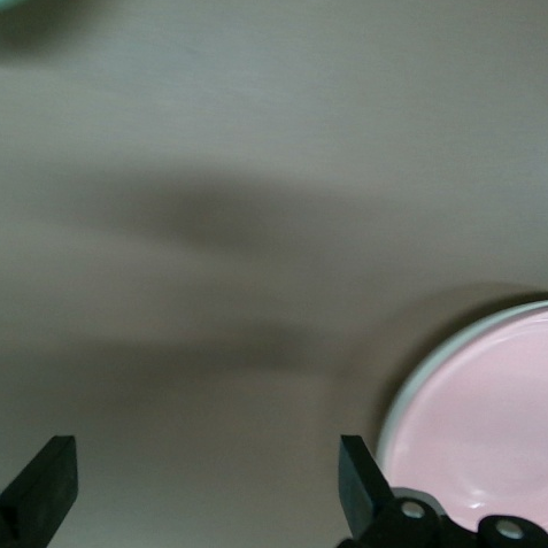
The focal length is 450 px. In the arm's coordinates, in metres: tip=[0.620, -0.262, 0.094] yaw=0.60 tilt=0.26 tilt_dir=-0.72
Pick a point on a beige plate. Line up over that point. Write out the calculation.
Beige plate: pixel (404, 393)
Spot straight below the gripper: (207, 326)
Error right in the picture: about 0.112 m
Error up in the picture: about -0.037 m
Picture right, in the arm's axes = (cos(yaw), sin(yaw)) = (cos(0.60), sin(0.60)) = (0.825, 0.565)
Picture up, in the arm's axes = (-sin(yaw), cos(yaw)) = (-0.565, 0.825)
Move = error right * picture right + error up * picture up = 0.112 * (0.825, 0.565) + (-0.037) * (-0.565, 0.825) = (0.113, 0.033) m
Target = tip + move = (0.620, -0.262) + (0.113, 0.033) = (0.733, -0.229) m
Length of the move = sqrt(0.113^2 + 0.033^2) = 0.118 m
Already lined up (within 0.02 m)? 0.118 >= 0.02, so no
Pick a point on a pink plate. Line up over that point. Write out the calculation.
Pink plate: pixel (509, 423)
Spot straight below the gripper: (207, 326)
Error right in the picture: about 0.184 m
Error up in the picture: about -0.066 m
Picture right, in the arm's axes = (cos(yaw), sin(yaw)) = (cos(0.60), sin(0.60)) = (0.825, 0.565)
Picture up, in the arm's axes = (-sin(yaw), cos(yaw)) = (-0.565, 0.825)
Move = error right * picture right + error up * picture up = 0.184 * (0.825, 0.565) + (-0.066) * (-0.565, 0.825) = (0.189, 0.050) m
Target = tip + move = (0.620, -0.262) + (0.189, 0.050) = (0.809, -0.212) m
Length of the move = sqrt(0.189^2 + 0.050^2) = 0.196 m
Already lined up (within 0.02 m)? 0.196 >= 0.02, so no
